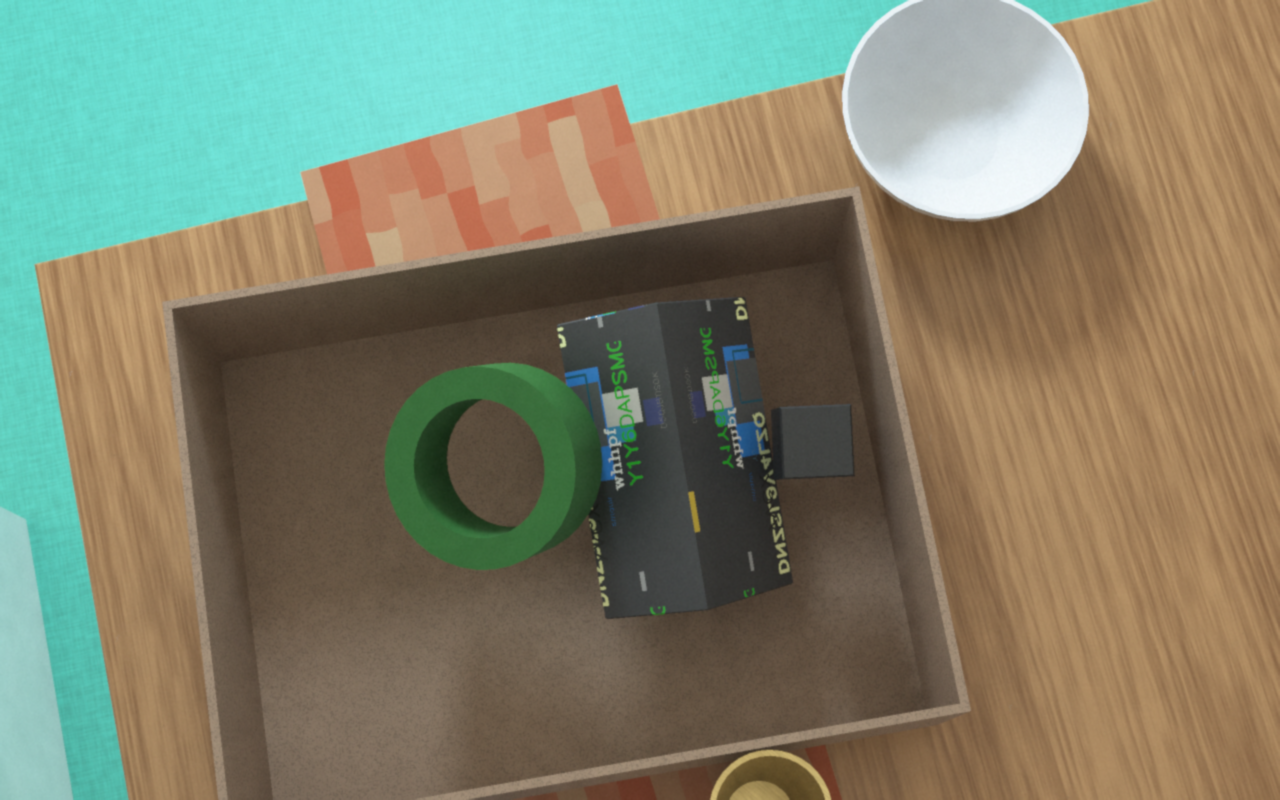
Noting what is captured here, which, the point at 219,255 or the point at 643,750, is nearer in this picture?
the point at 643,750

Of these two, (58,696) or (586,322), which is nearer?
(586,322)

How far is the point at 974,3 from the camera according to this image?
1126 millimetres

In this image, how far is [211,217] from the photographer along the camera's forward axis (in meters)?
1.861

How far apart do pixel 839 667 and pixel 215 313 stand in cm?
42.2

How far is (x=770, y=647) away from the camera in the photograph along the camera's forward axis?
1.078 meters

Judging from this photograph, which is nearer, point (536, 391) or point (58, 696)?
point (536, 391)

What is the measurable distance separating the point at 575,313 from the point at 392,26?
2.894 feet

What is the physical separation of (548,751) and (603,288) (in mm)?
283

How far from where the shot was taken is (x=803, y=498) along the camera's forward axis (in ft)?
3.608

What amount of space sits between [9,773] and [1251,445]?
1.076 meters

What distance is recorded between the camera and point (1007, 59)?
1.147 m

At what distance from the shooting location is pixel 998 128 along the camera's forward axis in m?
1.155

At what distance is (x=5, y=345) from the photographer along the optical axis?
183.0 cm

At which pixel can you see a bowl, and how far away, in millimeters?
[965, 107], 1159 millimeters

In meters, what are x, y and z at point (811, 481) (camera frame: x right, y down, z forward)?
(0.105, 0.050, 1.102)

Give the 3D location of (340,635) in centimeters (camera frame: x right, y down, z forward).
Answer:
(-18.1, 14.2, 108.2)

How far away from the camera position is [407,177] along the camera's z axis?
1153 mm
